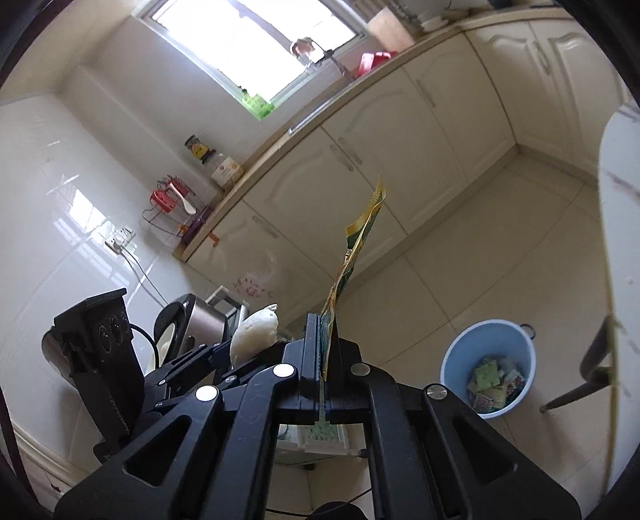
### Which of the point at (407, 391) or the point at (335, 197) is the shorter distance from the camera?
the point at (407, 391)

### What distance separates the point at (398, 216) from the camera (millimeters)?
~1149 millimeters

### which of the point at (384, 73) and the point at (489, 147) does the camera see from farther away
the point at (489, 147)

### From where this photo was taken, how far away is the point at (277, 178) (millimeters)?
~969 millimeters

